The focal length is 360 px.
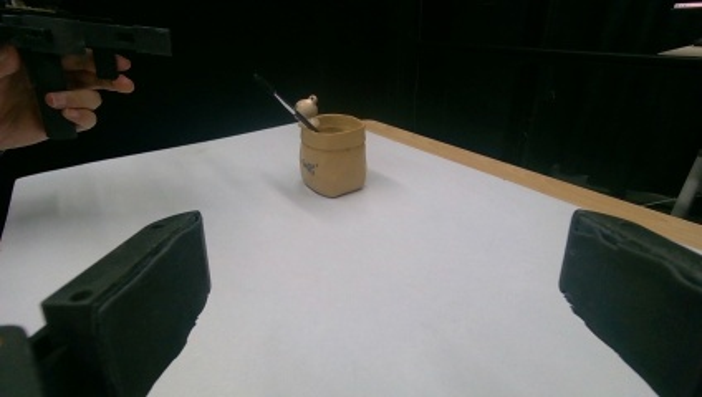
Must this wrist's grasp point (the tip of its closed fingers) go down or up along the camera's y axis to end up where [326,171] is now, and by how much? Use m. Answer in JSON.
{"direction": "up", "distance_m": 0.036}

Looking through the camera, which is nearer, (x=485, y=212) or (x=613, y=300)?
(x=613, y=300)

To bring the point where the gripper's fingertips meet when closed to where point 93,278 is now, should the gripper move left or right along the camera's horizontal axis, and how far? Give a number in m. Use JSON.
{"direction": "left", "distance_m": 0.051}

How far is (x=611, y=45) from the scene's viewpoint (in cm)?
167.7

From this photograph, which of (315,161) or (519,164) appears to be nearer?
(315,161)

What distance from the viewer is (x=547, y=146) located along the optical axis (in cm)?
162.1

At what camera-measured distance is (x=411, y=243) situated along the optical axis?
33.1cm

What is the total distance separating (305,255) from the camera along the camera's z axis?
12.49 inches

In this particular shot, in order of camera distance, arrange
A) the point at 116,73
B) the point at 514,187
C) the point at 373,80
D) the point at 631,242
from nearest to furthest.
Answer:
1. the point at 631,242
2. the point at 116,73
3. the point at 514,187
4. the point at 373,80

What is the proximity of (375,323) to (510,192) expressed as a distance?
261 mm

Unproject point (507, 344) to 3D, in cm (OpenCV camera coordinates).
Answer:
(10.0, 9.4, 22.9)

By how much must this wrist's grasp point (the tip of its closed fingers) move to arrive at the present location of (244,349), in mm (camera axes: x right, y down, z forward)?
(-76, 90, 116)

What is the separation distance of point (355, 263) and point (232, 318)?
0.347 feet

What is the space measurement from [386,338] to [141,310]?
19.7 centimetres

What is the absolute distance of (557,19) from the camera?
1.540m

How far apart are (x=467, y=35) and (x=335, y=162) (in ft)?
4.086

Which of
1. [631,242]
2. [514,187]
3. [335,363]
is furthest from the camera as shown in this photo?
[514,187]

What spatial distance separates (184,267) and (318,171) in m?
0.331

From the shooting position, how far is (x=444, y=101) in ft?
5.046

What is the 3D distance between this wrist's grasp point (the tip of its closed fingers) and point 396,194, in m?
0.314

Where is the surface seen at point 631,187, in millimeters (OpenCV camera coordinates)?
(1413, -53, 1794)

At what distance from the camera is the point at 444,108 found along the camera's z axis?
1549 mm

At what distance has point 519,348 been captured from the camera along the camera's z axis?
0.227 m

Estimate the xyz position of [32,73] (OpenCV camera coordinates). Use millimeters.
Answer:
(-279, -110, 314)

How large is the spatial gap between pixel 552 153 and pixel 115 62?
1.891 metres

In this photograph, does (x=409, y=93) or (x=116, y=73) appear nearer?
(x=116, y=73)

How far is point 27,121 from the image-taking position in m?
0.338
